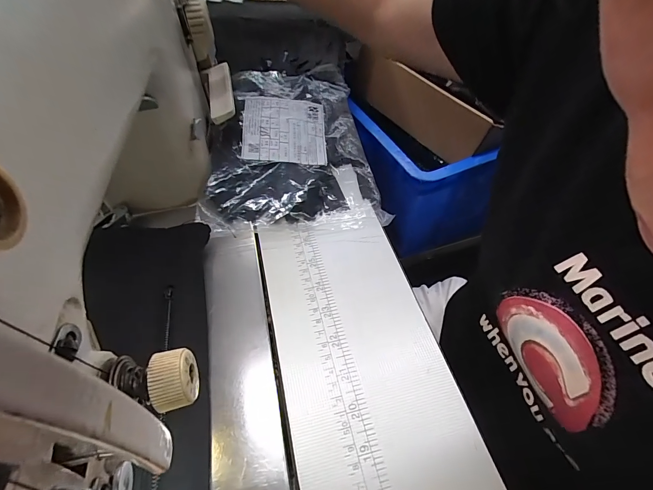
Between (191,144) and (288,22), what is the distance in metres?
0.30

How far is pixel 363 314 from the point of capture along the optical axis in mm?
271

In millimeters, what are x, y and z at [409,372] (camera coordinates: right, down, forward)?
(60, 92, 243)

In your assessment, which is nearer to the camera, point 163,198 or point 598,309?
point 598,309

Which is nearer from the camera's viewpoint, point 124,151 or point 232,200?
point 124,151

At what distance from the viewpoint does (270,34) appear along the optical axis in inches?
19.03

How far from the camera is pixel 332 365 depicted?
246 millimetres

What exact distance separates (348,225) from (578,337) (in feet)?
0.65

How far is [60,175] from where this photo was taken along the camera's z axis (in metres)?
0.43

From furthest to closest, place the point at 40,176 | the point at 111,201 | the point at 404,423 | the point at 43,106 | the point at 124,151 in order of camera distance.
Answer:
the point at 40,176, the point at 43,106, the point at 111,201, the point at 124,151, the point at 404,423

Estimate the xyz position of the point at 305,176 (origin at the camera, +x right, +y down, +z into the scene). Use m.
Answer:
(-0.022, -0.071, 0.348)

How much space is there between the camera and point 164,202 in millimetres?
335

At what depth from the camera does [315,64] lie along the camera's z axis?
0.48m

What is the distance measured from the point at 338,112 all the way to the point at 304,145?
0.10 meters

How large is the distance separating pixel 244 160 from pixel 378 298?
191 millimetres

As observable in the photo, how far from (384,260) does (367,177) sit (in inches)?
4.55

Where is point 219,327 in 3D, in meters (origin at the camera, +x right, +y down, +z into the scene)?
(-0.126, 0.097, 0.395)

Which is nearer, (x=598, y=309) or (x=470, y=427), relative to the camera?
(x=598, y=309)

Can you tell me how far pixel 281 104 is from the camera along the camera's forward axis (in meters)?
0.38

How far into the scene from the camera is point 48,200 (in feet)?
1.49

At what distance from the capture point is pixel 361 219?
13.25 inches

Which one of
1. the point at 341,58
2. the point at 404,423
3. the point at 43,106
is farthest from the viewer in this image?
the point at 341,58

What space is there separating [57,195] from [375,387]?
48.5 cm
